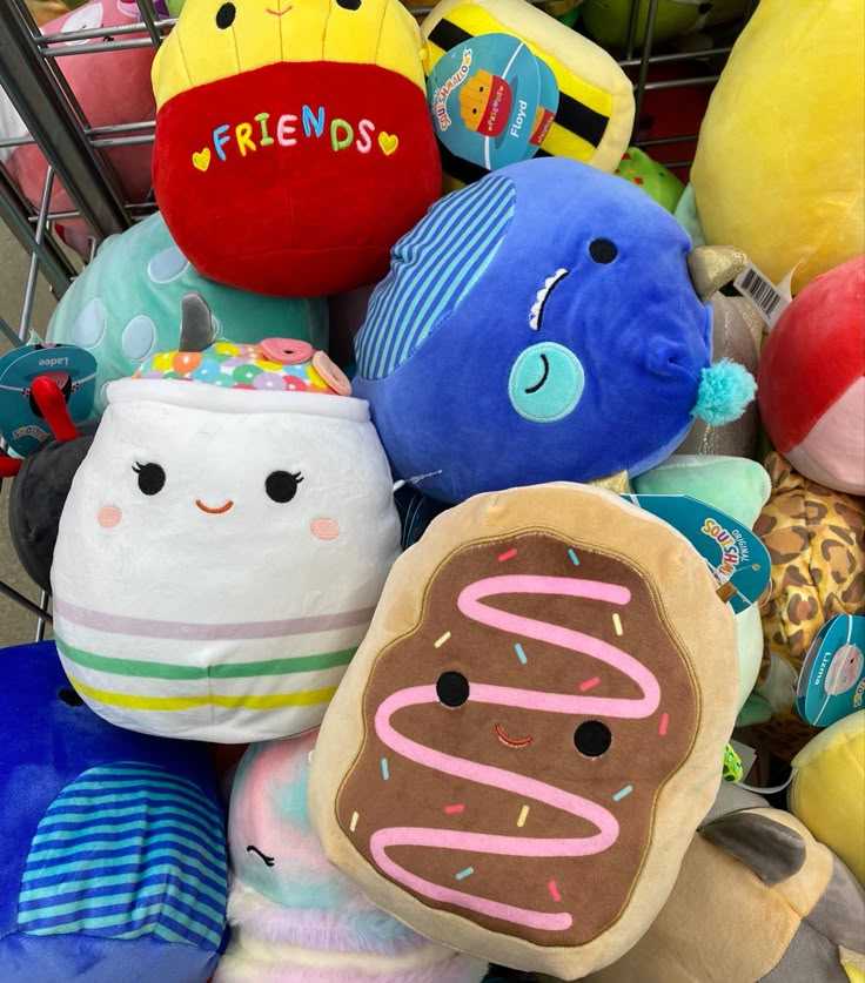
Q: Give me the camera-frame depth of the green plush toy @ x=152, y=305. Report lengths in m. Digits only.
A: 0.782
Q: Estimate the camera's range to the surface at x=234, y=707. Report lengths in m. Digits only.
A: 0.642
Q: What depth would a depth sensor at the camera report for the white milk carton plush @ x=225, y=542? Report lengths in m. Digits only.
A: 0.619
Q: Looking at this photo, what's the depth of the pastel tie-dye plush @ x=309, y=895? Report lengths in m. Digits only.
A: 0.653
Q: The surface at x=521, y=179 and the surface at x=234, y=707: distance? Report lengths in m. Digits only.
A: 0.308
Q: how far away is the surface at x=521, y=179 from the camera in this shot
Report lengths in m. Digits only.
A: 0.678
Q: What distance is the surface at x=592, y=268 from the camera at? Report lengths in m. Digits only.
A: 0.644
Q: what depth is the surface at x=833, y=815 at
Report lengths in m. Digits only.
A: 0.677
